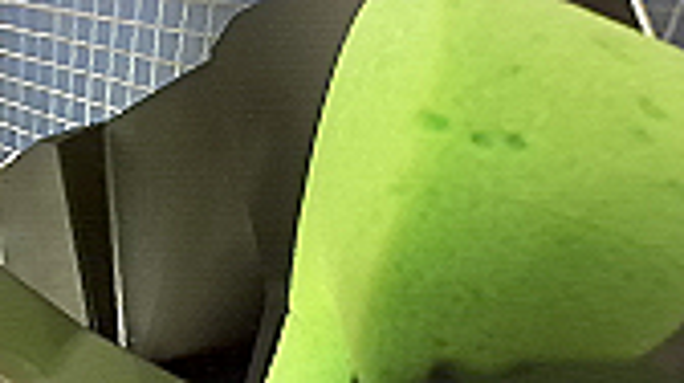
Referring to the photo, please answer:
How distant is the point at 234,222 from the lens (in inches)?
11.10

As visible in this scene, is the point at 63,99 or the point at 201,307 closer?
the point at 201,307

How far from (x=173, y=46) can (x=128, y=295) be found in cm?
43.6

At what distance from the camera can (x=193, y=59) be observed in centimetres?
58.0

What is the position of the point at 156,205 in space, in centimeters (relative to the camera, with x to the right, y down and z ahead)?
(-16.0, 1.0, 32.4)

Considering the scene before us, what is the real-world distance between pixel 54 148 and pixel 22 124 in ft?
1.984

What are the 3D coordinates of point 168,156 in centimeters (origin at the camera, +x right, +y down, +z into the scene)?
(-14.8, -3.4, 32.2)

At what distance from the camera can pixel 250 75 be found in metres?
0.237

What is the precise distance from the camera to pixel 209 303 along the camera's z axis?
29.1cm

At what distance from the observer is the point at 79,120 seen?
2.294ft

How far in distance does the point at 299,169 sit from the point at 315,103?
0.136 ft

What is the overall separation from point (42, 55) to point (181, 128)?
0.638 metres

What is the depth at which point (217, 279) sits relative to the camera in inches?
11.30

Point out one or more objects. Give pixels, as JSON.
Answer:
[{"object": "bright green sponge", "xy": [498, 205]}]

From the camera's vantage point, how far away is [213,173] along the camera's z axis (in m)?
0.295

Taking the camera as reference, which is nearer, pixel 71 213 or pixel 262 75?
pixel 262 75

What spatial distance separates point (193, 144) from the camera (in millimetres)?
309

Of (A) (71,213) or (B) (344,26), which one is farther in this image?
(A) (71,213)
